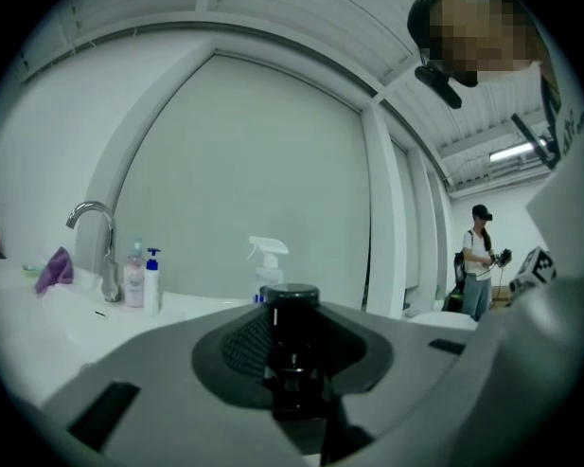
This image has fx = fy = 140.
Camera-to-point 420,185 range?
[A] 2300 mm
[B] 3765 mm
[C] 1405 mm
[C]
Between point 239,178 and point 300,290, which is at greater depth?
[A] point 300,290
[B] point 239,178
[B]
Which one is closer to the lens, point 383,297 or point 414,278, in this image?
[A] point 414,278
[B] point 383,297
[B]
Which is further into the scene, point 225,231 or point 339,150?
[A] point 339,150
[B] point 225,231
[A]
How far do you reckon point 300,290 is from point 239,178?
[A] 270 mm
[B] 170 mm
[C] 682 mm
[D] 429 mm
[C]
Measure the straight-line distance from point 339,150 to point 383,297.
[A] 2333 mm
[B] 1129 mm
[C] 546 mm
[B]
